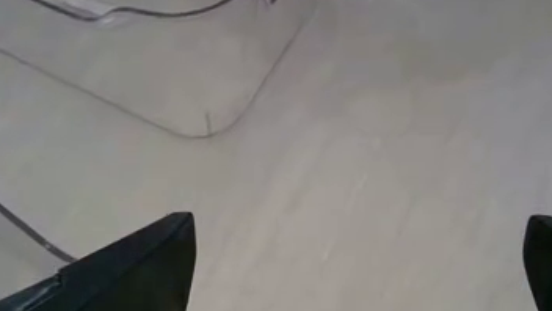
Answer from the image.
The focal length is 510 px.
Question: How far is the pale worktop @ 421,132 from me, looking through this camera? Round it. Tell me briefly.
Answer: The depth is 11 inches.

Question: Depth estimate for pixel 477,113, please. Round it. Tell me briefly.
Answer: Roughly 12 inches from the viewpoint.

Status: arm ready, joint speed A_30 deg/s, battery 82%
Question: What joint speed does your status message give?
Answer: A_30 deg/s

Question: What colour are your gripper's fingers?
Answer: They are black.

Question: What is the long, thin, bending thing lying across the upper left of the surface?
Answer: A cable or cord

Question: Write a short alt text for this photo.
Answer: A gripper's dark fingers over a pale, mostly bare surface with thin cables on it.

